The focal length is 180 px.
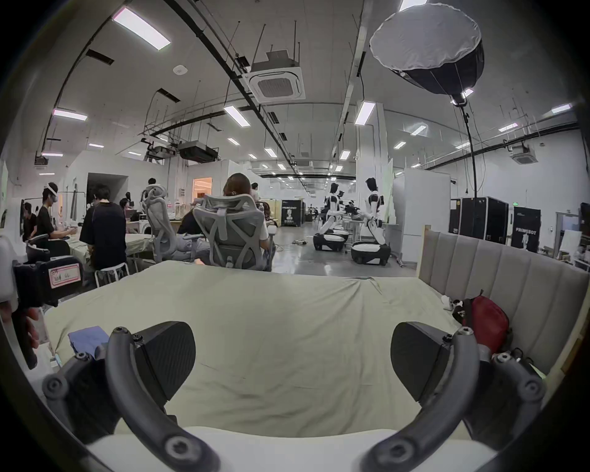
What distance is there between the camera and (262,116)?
14.887 feet

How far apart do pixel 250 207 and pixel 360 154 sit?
5640mm

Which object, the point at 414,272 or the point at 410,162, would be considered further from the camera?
the point at 410,162

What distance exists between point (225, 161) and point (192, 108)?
8.581ft

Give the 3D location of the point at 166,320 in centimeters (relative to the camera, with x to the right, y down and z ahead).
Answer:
(-50.1, 32.9, 51.5)

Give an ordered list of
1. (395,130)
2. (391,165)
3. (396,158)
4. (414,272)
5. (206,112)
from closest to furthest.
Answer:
(414,272) < (391,165) < (206,112) < (395,130) < (396,158)

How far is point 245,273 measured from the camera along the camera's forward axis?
112.1 cm

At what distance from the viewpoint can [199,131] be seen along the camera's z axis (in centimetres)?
587.7

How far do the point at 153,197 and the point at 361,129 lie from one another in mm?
6333

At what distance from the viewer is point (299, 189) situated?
758.1 centimetres

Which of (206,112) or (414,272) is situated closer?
(414,272)

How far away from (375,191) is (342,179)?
476.4cm

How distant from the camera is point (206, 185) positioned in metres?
6.680

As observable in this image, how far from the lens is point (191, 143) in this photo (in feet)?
17.088

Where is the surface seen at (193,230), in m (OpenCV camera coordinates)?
(-1.126, -0.063, 1.747)

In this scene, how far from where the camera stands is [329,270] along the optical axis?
2623mm

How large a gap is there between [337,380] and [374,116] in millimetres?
7008

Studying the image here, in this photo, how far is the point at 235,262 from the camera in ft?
4.172

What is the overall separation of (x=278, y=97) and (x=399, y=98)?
4.306m

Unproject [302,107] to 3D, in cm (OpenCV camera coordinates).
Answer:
(27.9, -480.5, 542.2)

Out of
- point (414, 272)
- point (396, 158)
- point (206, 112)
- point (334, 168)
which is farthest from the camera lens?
point (334, 168)

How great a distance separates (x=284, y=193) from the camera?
763.8cm

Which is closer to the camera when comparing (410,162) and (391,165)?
(391,165)
